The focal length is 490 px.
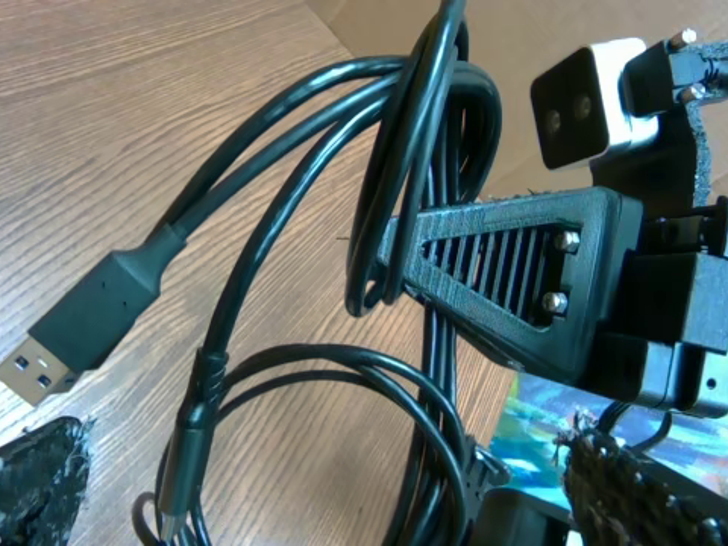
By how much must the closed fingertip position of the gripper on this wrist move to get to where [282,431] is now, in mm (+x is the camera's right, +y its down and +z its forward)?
(-72, 119, 376)

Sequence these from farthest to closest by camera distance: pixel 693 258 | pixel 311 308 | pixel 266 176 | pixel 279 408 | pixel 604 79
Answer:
1. pixel 266 176
2. pixel 311 308
3. pixel 279 408
4. pixel 604 79
5. pixel 693 258

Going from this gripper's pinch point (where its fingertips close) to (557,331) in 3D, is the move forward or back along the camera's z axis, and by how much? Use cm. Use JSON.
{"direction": "forward", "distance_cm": 6.5}

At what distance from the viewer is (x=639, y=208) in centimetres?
16.7

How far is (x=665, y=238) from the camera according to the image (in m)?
0.16

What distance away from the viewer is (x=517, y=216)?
6.46 inches

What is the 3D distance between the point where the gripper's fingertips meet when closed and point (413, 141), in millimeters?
64

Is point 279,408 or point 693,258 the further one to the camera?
point 279,408

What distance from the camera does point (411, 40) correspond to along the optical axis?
76.9 cm

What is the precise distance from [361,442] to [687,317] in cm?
41.9

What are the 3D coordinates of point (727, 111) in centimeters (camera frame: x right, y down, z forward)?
(45.3, -20.2, 63.9)

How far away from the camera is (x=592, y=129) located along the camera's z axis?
0.19 m

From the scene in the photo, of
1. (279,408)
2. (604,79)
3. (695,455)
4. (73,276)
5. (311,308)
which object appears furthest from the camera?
(695,455)

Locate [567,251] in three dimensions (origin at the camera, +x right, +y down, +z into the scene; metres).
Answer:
(0.066, -0.007, 0.164)

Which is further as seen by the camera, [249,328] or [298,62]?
[298,62]

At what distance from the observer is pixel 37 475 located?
0.08 m

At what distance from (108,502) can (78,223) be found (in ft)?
0.80

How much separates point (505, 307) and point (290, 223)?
0.45 m

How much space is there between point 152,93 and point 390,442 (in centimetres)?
47.5

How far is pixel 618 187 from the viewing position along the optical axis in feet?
0.69

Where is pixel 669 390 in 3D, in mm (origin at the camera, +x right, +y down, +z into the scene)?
(86, 33, 144)

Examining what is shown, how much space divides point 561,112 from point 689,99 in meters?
0.04

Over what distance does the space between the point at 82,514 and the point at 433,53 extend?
401mm

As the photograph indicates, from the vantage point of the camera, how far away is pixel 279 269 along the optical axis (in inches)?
21.62

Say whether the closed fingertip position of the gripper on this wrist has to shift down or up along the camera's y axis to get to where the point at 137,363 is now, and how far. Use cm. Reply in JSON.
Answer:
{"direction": "down", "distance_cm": 4.5}

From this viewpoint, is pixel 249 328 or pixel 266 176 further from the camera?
pixel 266 176

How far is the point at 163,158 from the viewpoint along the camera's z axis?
51.9 centimetres
